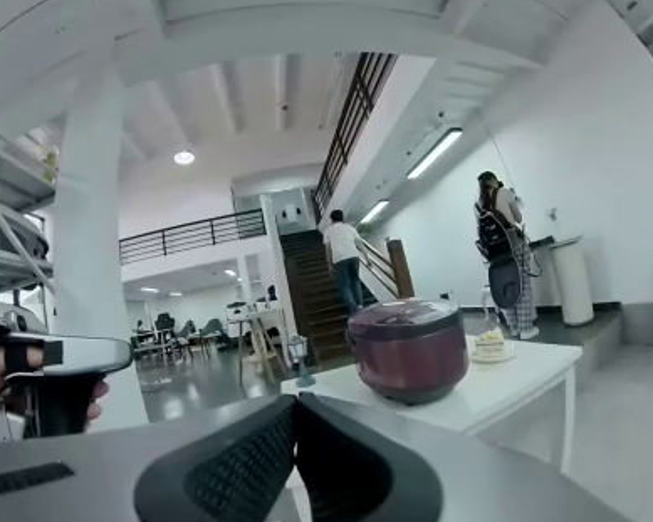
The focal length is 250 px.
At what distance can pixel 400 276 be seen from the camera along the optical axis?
10.398ft

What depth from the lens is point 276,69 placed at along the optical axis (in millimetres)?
5320

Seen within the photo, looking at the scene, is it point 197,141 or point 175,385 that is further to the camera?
point 197,141

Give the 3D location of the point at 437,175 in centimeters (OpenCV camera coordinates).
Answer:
(181.9, -139.8, 392.6)

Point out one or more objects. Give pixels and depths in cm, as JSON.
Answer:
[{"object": "rice cooker", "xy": [415, 348], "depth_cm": 51.0}]

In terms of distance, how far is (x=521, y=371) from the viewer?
0.551 m

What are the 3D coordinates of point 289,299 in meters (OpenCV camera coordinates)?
(-0.428, 0.451, 2.901)

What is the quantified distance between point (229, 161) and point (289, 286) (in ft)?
20.538

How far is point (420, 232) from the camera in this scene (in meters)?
4.766

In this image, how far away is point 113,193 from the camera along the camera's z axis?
1.064 m

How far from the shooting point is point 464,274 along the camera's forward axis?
382.2cm

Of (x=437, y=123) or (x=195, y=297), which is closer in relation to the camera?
(x=437, y=123)

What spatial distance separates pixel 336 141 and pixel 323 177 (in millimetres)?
1578

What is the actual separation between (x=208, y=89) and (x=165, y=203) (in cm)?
366.7

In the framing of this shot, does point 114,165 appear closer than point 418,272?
Yes

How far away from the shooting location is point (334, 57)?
5.357m

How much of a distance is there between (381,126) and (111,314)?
3086 millimetres

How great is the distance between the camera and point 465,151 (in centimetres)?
321.5
